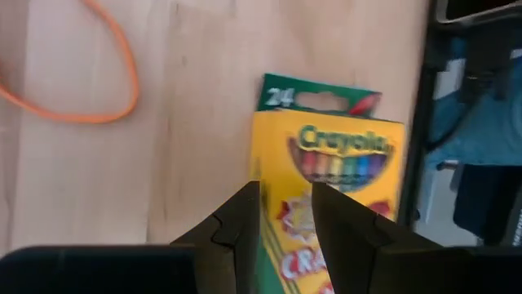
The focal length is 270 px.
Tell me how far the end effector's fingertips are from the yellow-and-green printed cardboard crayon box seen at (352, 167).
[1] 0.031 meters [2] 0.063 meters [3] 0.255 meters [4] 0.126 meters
1
